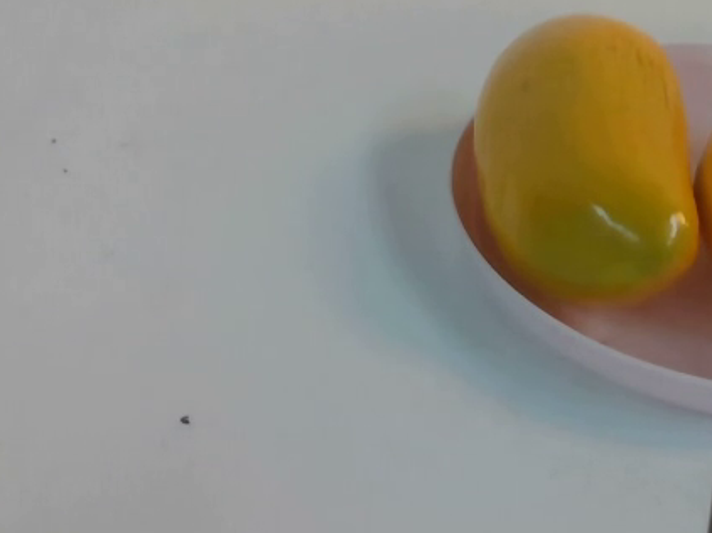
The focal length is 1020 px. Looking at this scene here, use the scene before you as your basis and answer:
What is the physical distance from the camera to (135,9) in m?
0.48

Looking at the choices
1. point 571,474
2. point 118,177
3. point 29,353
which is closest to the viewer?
point 571,474

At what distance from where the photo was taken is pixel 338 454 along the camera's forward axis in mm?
274

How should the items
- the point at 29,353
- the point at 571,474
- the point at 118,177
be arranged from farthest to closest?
1. the point at 118,177
2. the point at 29,353
3. the point at 571,474

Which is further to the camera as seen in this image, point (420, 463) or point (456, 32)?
point (456, 32)

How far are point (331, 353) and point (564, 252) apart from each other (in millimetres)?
75

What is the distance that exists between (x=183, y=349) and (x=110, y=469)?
0.05m

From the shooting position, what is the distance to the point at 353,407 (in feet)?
0.94

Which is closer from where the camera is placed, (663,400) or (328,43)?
(663,400)

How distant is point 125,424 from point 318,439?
2.16 inches

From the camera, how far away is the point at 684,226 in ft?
0.88

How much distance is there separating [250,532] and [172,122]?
0.652ft

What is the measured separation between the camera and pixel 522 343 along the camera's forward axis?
0.984ft

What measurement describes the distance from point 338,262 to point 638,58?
11.3 cm

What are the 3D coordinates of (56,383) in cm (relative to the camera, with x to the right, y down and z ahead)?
(-8.7, 3.4, 30.2)

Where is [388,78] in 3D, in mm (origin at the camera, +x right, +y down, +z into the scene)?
(14, -77, 421)

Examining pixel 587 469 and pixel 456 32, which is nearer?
pixel 587 469

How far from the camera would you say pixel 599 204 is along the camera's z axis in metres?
0.27

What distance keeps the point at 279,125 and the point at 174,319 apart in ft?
0.36

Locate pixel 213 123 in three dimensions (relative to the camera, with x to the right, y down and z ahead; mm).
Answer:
(-56, -56, 404)

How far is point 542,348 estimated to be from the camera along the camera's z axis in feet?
0.98

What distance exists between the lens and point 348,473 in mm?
268

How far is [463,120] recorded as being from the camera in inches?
15.53
